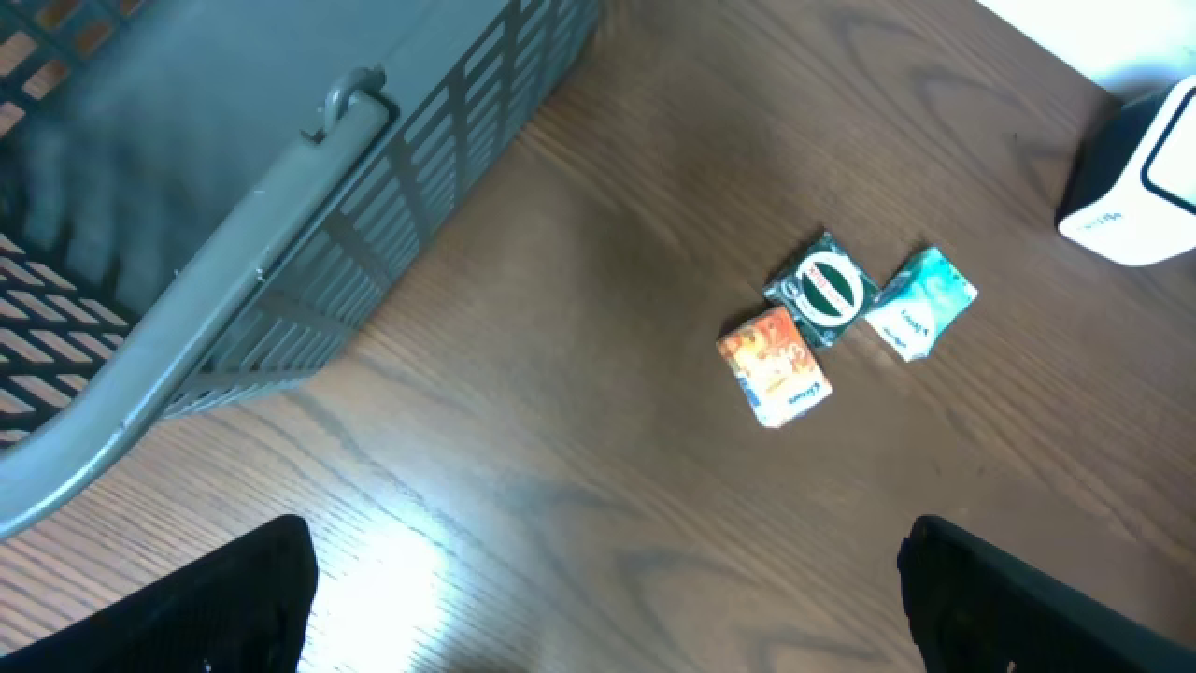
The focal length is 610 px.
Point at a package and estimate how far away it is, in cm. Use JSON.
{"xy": [767, 352], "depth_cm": 42.9}
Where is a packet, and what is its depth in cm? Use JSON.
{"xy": [825, 288], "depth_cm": 45.0}
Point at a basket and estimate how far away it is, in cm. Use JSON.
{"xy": [264, 240], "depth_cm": 17.5}
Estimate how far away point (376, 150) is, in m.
0.198
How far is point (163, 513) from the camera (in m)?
0.387
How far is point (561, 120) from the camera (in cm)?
45.9
